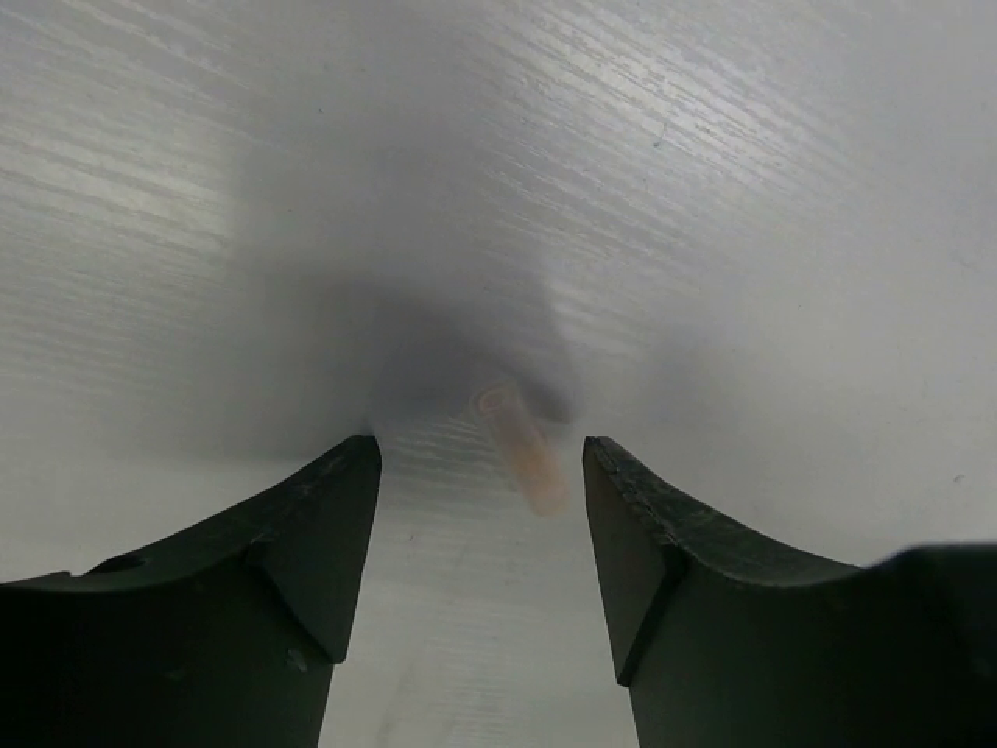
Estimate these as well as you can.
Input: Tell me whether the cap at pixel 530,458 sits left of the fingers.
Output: No.
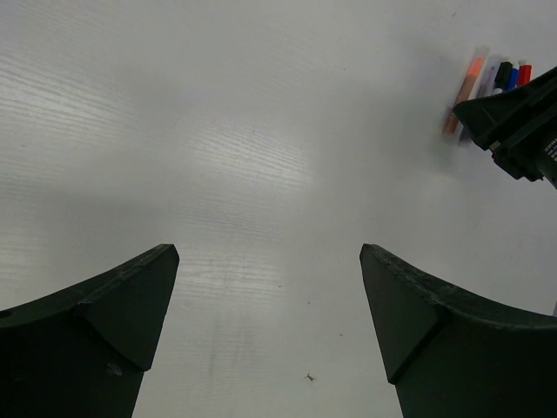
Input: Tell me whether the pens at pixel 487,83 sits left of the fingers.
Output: No.
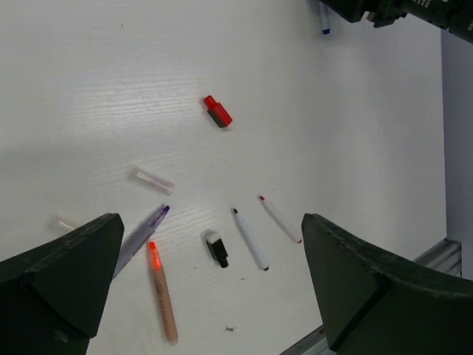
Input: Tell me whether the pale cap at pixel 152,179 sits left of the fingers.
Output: Yes.
